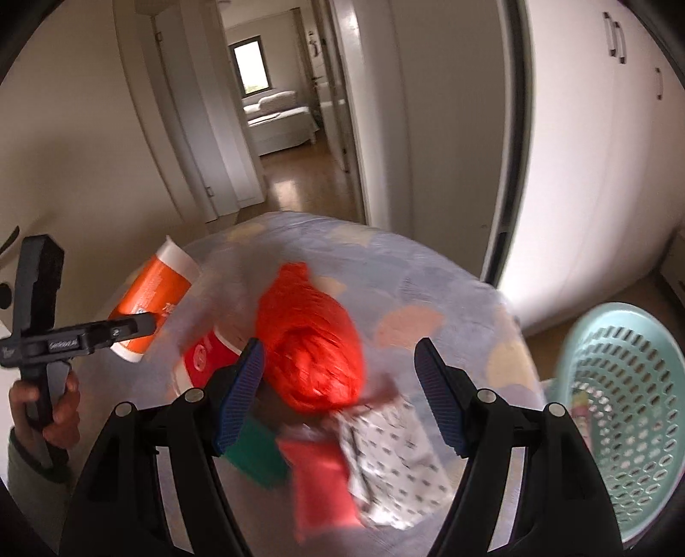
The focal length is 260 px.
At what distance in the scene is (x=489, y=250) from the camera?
51.7cm

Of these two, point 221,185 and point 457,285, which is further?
point 221,185

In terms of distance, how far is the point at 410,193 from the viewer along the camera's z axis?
1.010 metres

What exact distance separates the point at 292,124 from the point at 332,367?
12.070 ft

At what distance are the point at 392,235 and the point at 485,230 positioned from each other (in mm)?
354

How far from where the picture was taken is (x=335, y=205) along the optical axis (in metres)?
1.961

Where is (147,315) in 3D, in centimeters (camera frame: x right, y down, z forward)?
(-15.8, 3.0, 17.1)

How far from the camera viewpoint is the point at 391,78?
0.688 meters

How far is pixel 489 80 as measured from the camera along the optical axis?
1.021ft

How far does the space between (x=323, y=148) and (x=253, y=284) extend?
3.287 metres

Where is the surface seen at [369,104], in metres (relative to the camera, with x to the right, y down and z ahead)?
(0.093, -0.586, 0.749)

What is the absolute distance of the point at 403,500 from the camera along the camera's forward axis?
11.4 centimetres

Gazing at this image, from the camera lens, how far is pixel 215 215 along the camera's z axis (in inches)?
85.17

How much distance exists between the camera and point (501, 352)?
0.551ft

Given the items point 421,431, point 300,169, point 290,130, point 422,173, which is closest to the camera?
point 421,431

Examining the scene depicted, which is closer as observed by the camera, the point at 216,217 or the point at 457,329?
the point at 457,329

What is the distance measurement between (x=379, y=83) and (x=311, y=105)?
142.38 inches
